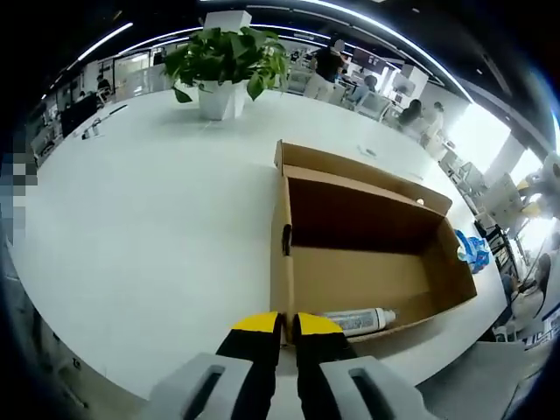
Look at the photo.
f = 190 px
[request] Compute the depth of point (341, 294) in camera coordinates. (Unit: centimetres) No need to be exact.
[reply] 21cm.
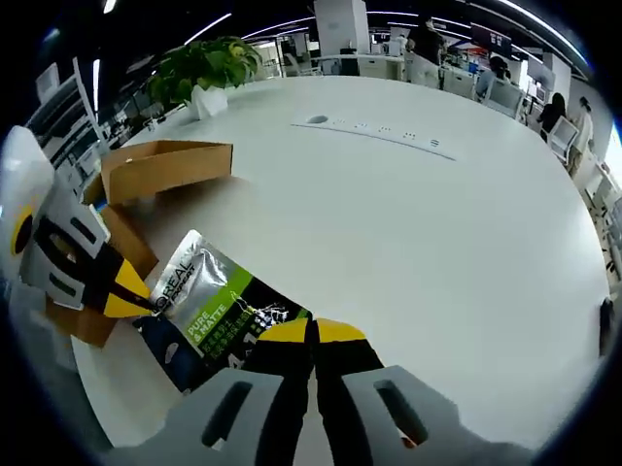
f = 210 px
[request] Compute the depth of point (361, 91) in camera coordinates. (Unit: centimetres) No need to be exact.
[reply] 48cm.
